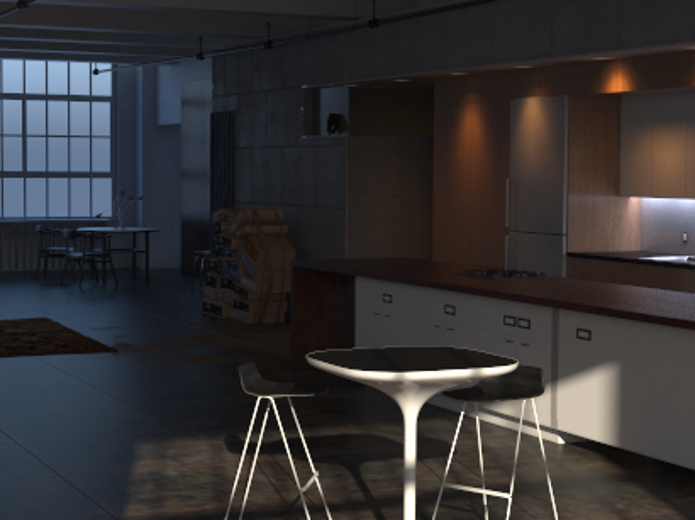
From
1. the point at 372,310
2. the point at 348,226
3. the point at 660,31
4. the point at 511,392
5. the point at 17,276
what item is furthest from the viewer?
the point at 17,276

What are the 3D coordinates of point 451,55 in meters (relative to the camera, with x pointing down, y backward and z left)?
(-1.94, -14.19, -0.99)

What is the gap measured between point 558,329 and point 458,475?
1379mm

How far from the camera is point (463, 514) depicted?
7.74 metres

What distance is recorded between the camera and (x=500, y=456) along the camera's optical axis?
9286mm

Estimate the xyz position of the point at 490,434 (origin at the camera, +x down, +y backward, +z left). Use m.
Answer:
(1.17, -10.06, -0.96)

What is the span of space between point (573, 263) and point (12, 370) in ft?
16.4

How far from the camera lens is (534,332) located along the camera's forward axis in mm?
9856

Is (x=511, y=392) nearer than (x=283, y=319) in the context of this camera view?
Yes

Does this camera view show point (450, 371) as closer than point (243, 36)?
Yes

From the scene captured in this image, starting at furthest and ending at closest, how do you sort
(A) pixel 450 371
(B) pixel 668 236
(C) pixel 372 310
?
(B) pixel 668 236 > (C) pixel 372 310 > (A) pixel 450 371

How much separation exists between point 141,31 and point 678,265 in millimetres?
9167

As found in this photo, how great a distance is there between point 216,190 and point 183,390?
331 inches

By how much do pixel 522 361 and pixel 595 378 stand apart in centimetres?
86

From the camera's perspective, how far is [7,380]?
41.1 ft

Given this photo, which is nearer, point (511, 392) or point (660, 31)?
point (511, 392)

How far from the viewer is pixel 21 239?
2544 centimetres

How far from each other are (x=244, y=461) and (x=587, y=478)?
81.2 inches

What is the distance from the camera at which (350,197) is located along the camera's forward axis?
1645 centimetres

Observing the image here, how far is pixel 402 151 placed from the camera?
1668cm

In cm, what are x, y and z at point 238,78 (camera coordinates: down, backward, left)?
(-234, -1942, 141)

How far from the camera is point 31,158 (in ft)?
84.6

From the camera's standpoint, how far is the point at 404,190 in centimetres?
1672
